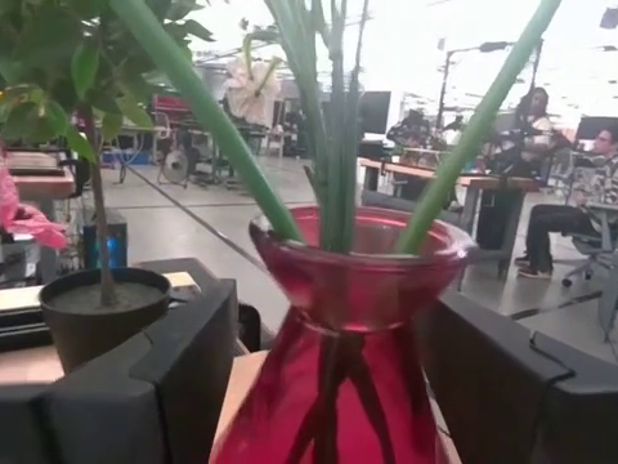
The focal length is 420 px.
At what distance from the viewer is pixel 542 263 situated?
11.532 feet

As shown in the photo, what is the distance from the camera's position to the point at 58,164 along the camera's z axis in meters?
1.83

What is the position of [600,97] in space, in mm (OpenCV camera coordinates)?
(2584, -1194, 3790)

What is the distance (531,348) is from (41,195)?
5.893 feet

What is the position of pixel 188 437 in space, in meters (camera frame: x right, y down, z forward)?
(-0.020, 0.034, 0.069)

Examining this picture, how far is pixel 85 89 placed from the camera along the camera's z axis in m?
0.29

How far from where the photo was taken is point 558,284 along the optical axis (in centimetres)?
342.1

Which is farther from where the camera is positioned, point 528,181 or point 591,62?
point 591,62

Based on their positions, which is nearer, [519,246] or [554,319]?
[554,319]

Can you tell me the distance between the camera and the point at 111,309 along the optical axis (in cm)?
37.0

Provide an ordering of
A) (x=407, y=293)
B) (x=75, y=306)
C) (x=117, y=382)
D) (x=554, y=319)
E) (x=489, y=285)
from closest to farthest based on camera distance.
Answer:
(x=117, y=382), (x=407, y=293), (x=75, y=306), (x=554, y=319), (x=489, y=285)

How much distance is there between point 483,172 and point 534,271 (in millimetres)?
961

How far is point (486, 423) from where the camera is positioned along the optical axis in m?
0.08

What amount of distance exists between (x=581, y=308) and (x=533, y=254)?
2.088 ft

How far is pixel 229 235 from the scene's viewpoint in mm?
3765

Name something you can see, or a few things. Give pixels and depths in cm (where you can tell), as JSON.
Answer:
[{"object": "bushy potted plant", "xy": [111, 316], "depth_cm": 35.9}, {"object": "red glass vase", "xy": [345, 337]}]

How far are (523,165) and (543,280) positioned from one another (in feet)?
3.12

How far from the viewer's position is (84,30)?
0.908 feet
